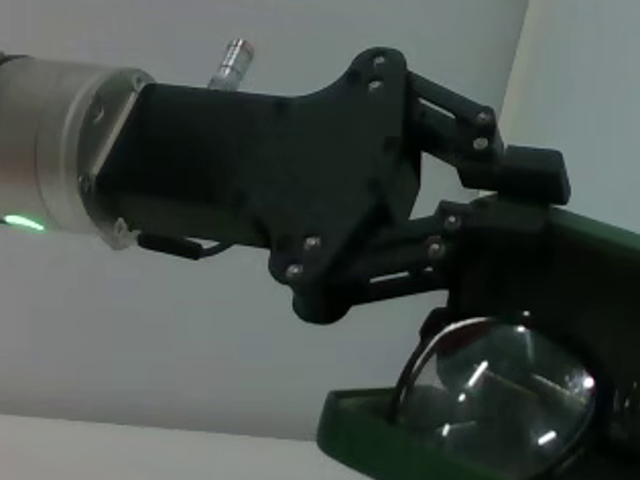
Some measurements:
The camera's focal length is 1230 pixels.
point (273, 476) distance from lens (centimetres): 78.2
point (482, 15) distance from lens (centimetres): 85.2
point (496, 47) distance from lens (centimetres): 86.1
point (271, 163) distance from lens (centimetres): 35.8
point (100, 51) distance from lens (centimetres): 77.0
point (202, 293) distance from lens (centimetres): 82.6
